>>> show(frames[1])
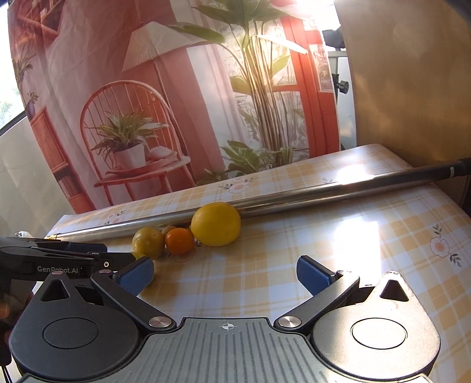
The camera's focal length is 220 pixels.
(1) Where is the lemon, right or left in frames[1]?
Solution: Left.
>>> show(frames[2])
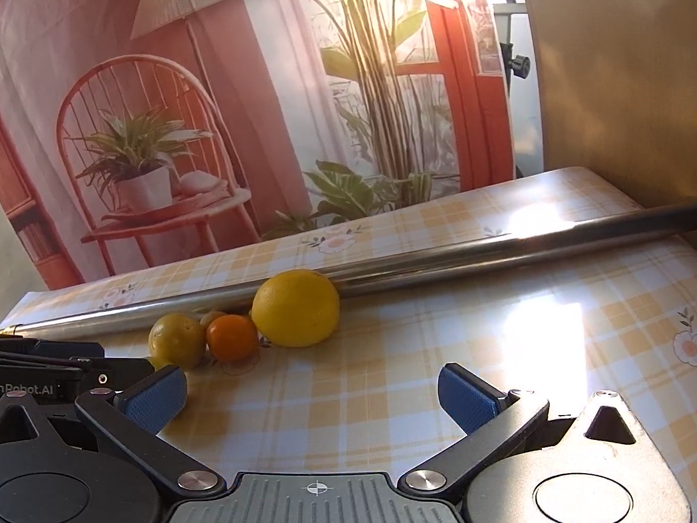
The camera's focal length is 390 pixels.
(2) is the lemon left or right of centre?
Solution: Left.
